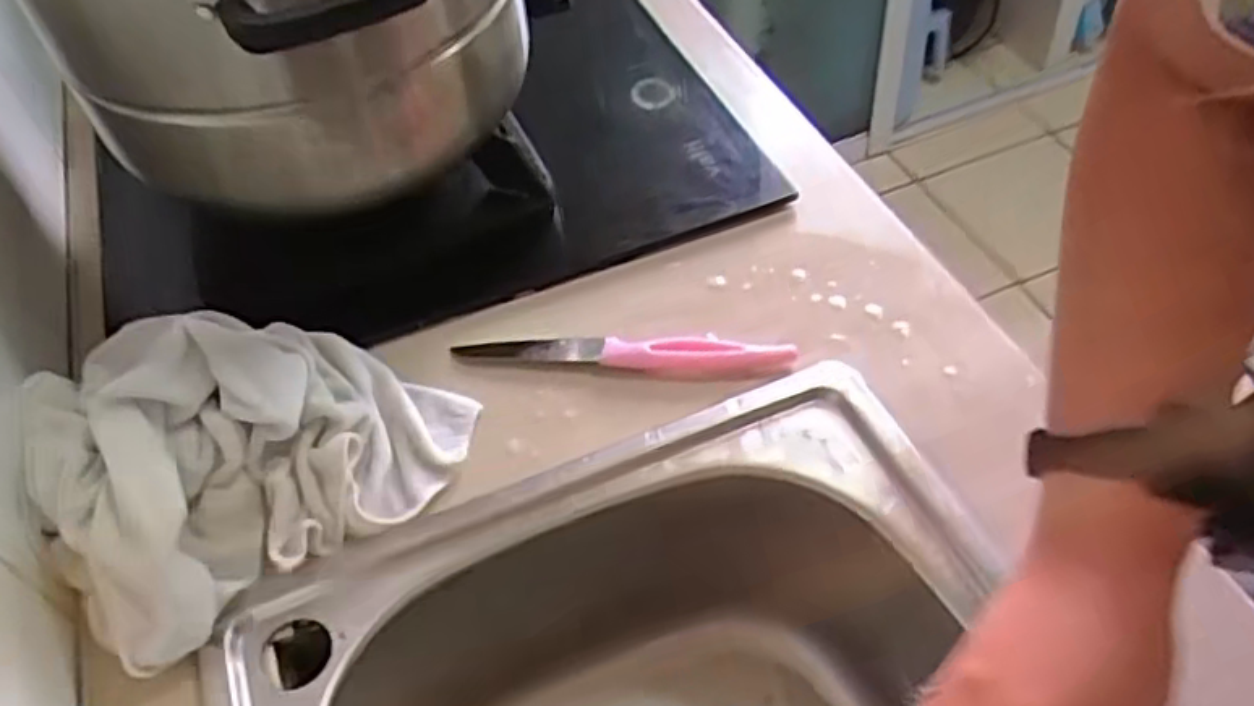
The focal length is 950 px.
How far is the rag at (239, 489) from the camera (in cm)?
48.9
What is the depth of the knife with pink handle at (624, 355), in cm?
54.6
